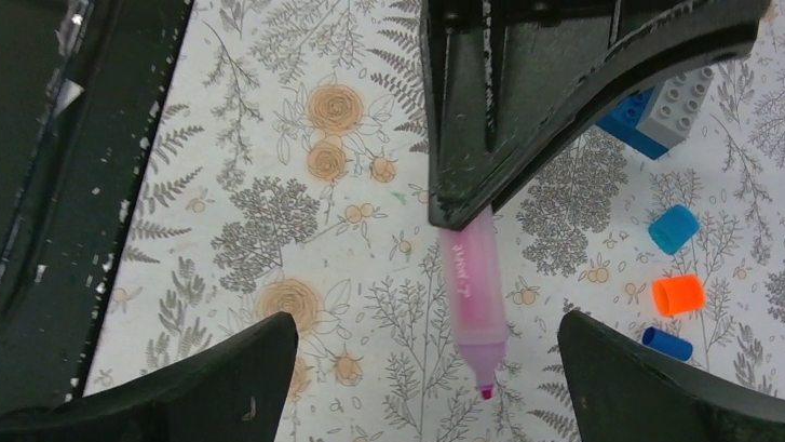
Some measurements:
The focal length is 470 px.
Prompt: At what distance from the camera does the chunky orange plastic cap near (679, 295) appear?
Response: 33.6 cm

Prompt: At what distance from the camera does the chunky blue plastic cap near (674, 229) appear?
Response: 34.6 cm

Prompt: At what distance from the camera does the blue-and-grey studded block near (658, 108) appear?
Response: 33.3 cm

Prompt: What width must the gripper clear to close on the chunky blue plastic cap near (674, 229)?
Response: 3.5 cm

